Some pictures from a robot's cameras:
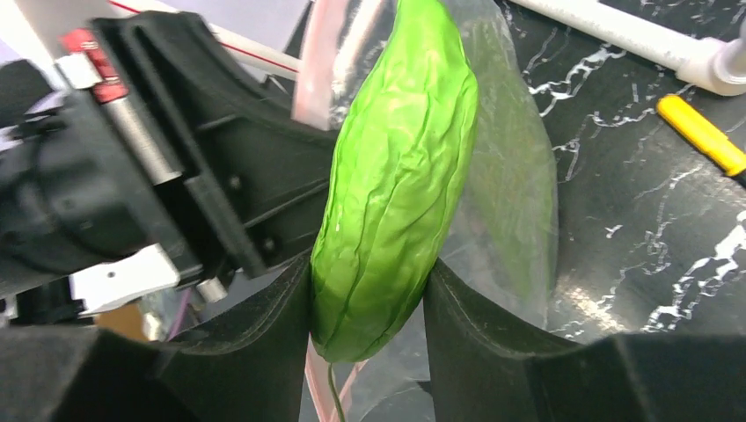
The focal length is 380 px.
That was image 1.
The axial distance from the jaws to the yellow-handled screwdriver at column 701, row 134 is 163 mm.
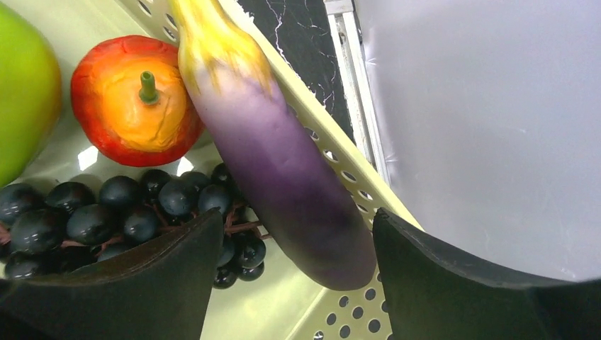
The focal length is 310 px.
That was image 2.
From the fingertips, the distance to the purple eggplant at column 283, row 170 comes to 31 mm.
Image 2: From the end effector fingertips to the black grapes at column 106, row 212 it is 87 mm.
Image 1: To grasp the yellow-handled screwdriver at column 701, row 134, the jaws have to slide right.
